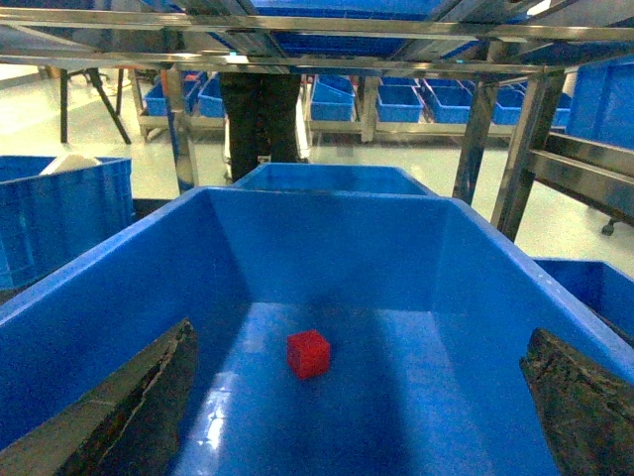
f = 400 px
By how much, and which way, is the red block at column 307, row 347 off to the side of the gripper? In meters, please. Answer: 0.031 meters left.
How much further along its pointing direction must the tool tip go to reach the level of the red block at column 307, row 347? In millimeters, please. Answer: Around 239 millimeters to go.
